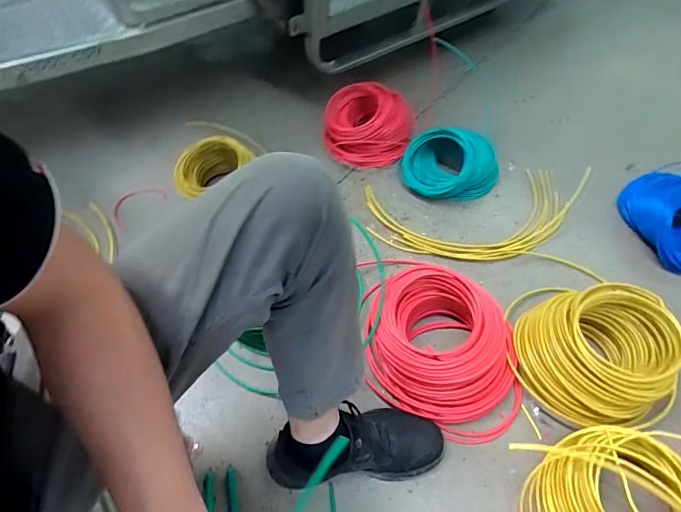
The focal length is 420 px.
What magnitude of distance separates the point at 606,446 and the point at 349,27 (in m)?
1.099

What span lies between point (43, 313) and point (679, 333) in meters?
0.850

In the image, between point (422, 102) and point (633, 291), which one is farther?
point (422, 102)

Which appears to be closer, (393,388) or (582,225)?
(393,388)

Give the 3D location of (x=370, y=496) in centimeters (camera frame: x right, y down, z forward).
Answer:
(4.8, 38.1, 67.1)

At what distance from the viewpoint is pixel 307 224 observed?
0.384 metres

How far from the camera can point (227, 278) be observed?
1.238ft

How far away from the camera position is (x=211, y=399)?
744mm

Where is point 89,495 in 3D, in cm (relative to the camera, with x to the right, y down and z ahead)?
(-23.5, 22.3, 39.6)

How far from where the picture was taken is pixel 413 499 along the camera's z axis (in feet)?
2.191

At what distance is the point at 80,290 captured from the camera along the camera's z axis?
300mm

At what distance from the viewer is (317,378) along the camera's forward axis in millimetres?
528

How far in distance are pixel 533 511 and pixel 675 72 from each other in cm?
167.7

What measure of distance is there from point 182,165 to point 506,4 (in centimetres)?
138.8

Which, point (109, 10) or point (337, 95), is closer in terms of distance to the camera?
point (109, 10)

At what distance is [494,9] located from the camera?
1.573 m

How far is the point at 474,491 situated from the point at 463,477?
0.025 metres

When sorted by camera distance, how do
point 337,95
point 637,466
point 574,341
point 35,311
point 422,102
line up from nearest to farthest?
point 35,311 < point 637,466 < point 574,341 < point 337,95 < point 422,102

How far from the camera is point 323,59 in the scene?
1.115 metres

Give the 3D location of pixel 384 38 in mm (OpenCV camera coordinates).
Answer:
(133, -649, 1265)

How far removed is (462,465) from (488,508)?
6.7 cm

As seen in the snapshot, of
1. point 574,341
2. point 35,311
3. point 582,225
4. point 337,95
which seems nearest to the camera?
point 35,311

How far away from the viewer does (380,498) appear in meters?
0.670
